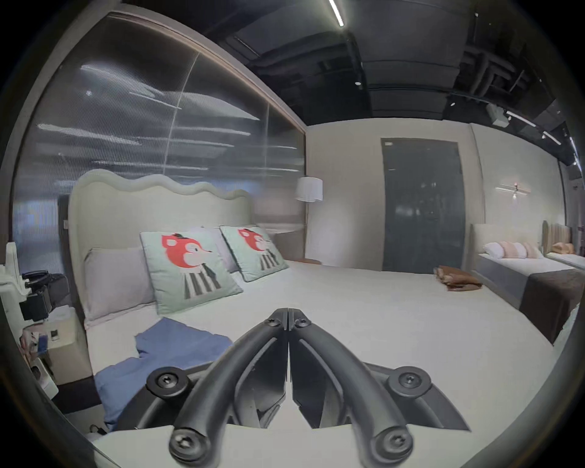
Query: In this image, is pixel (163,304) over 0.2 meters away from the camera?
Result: yes
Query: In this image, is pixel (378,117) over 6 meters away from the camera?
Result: no
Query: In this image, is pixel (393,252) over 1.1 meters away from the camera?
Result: yes
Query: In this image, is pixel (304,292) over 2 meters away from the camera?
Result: no
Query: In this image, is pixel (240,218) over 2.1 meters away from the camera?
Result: no
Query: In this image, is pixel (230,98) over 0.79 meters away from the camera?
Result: yes
